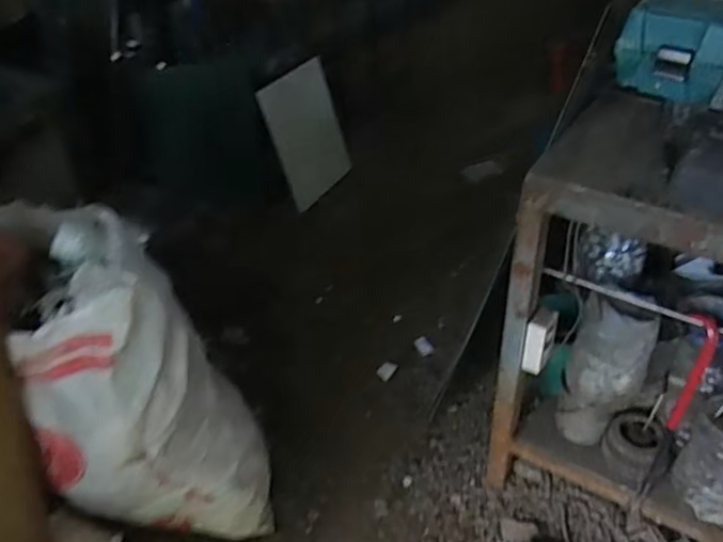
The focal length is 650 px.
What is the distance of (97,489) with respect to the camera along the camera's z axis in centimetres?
130.3

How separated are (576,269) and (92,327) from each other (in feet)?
3.780

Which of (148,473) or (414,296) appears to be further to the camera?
(414,296)

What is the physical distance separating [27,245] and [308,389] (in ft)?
3.301

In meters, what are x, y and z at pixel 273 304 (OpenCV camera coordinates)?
(-0.310, 0.120, 2.307)

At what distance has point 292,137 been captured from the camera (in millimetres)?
2742

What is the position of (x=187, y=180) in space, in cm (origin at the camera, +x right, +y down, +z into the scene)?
(-64.1, -33.2, 241.0)

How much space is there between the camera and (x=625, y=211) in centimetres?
107.2

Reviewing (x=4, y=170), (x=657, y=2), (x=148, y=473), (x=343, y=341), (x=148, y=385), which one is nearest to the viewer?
(x=657, y=2)

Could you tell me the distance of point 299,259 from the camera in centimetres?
247.6

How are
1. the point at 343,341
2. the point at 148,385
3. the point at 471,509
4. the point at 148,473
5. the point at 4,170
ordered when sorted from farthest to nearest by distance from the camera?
1. the point at 343,341
2. the point at 4,170
3. the point at 471,509
4. the point at 148,473
5. the point at 148,385

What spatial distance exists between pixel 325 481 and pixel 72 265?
2.827 ft

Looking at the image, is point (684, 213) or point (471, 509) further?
point (471, 509)

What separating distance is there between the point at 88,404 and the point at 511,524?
1.023 meters

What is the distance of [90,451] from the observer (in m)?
1.224

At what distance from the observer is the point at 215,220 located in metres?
2.517

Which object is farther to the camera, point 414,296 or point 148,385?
point 414,296

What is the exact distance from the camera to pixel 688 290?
5.403ft

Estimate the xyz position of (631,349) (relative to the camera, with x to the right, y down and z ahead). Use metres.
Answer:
(0.570, 0.166, 1.347)

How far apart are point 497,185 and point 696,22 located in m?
1.497

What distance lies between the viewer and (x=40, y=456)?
126.6cm

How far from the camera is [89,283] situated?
3.621 feet

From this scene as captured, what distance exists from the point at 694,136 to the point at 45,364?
44.98 inches
